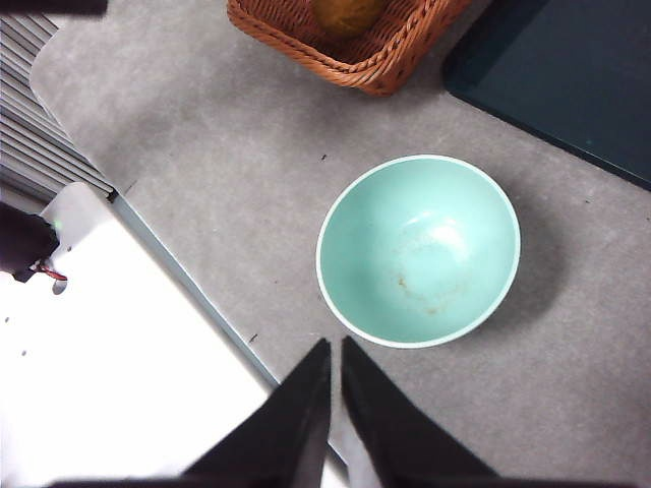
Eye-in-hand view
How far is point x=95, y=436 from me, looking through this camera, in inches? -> 14.5
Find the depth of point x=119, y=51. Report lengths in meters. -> 0.559
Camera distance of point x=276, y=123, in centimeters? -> 42.0
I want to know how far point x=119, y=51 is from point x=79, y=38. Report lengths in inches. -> 3.8
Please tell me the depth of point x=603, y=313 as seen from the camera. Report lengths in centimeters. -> 26.8
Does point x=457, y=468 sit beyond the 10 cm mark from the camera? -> No.
